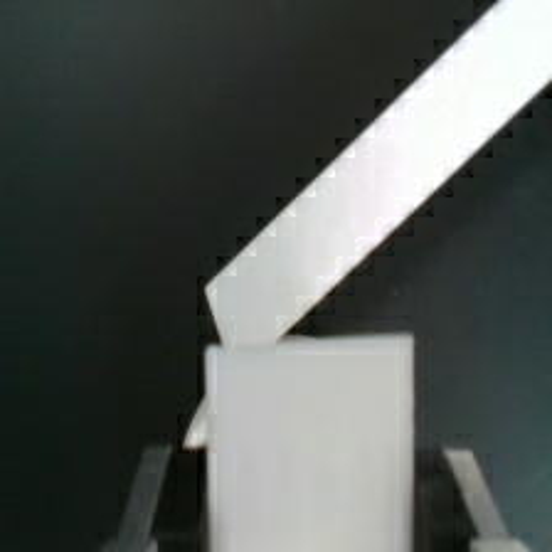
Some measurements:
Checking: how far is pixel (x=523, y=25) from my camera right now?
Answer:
Looks like 12 cm.
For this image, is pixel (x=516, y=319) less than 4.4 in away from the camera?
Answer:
nope
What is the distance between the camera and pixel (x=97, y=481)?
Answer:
Roughly 16 cm.
